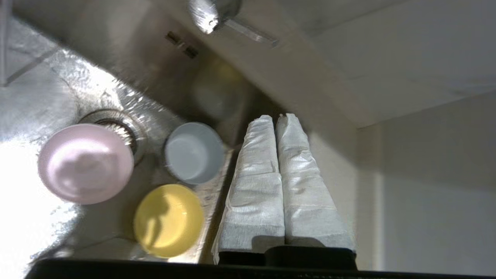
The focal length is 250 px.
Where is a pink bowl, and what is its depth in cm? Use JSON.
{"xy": [86, 162], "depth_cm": 40.8}
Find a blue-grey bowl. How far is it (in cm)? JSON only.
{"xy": [193, 152], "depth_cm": 54.0}
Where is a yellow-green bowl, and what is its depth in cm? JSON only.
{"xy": [169, 220], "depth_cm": 46.7}
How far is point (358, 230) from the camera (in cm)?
48.4
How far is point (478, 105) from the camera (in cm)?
45.8
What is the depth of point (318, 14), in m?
0.398
